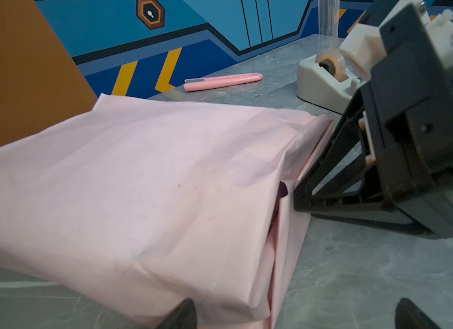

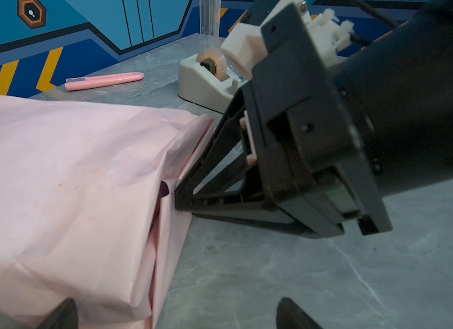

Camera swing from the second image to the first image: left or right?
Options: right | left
left
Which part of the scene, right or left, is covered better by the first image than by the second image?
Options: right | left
left
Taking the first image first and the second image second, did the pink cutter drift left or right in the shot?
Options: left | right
left
